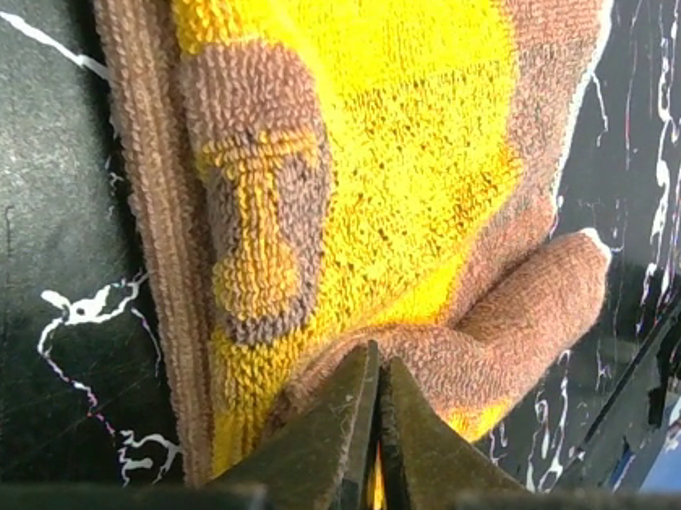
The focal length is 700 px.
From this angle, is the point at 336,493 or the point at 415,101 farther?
the point at 415,101

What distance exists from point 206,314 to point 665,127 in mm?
285

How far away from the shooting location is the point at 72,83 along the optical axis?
9.6 cm

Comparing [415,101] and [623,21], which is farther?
[623,21]

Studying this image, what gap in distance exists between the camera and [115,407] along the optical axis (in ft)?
0.371

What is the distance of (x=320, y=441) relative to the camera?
0.096m

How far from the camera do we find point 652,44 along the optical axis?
0.930 ft

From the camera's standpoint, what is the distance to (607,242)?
0.295 m

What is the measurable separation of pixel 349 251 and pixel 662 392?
0.402 m

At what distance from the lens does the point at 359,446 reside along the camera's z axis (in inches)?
3.85

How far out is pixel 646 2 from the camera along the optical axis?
267 millimetres

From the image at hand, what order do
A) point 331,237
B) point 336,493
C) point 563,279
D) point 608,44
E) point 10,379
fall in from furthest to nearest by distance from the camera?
point 608,44, point 563,279, point 331,237, point 10,379, point 336,493

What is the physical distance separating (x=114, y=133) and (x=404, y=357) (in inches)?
2.85

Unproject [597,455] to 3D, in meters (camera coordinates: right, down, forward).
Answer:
(0.143, 0.112, 0.377)

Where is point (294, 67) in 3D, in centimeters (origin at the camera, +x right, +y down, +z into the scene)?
(-0.6, -2.7, 10.1)

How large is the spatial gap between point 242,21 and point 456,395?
94mm

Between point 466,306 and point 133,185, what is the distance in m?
0.096

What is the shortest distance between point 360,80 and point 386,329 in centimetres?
5.1

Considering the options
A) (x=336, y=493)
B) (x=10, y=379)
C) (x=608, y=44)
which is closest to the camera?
(x=336, y=493)

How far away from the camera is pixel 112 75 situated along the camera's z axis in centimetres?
9.7

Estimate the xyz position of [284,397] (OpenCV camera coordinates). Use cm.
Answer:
(-0.9, 2.4, 12.0)

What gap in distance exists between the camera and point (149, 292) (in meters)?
0.114

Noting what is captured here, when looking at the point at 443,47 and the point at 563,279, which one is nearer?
the point at 443,47
